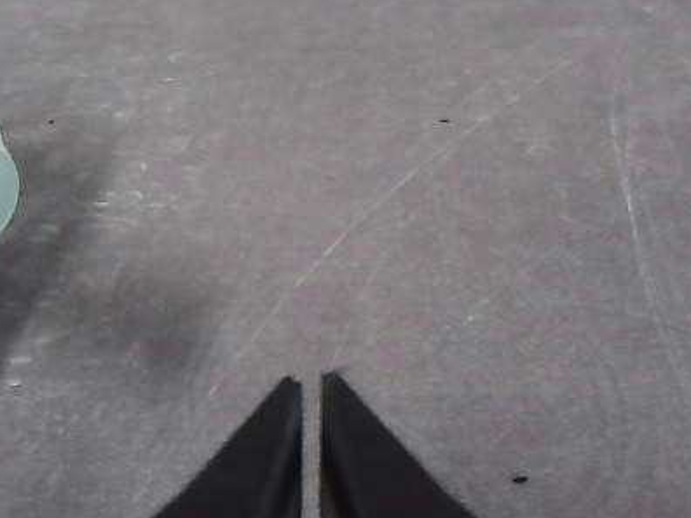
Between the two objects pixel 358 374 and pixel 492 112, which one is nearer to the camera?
pixel 358 374

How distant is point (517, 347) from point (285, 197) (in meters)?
0.14

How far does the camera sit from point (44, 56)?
507 millimetres

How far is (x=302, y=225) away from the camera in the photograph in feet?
1.18

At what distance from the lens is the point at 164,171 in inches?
15.49

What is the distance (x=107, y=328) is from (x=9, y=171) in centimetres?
12.2

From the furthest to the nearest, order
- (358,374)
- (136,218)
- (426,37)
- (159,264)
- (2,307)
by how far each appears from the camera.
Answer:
(426,37) > (136,218) > (159,264) > (2,307) > (358,374)

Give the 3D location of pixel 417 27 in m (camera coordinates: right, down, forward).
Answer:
(0.051, -0.165, 0.554)

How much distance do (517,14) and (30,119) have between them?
13.75 inches

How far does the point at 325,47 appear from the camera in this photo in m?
0.52

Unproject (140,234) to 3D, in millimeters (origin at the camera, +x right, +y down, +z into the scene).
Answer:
(-92, -11, 350)

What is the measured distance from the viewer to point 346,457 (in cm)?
9.6

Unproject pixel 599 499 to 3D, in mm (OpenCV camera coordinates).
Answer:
(77, 73, 248)

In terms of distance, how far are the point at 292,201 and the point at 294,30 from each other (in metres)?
0.22

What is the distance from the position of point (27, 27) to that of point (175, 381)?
37.7 centimetres

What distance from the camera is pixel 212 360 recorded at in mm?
290

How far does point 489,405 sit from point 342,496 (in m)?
0.19

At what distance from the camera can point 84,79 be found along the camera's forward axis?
0.48 meters

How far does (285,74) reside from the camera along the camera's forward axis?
0.49 metres

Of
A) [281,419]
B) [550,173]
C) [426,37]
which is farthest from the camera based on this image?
[426,37]

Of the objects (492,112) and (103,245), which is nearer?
(103,245)

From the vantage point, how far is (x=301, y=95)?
1.528 ft

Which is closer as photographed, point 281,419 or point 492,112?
point 281,419
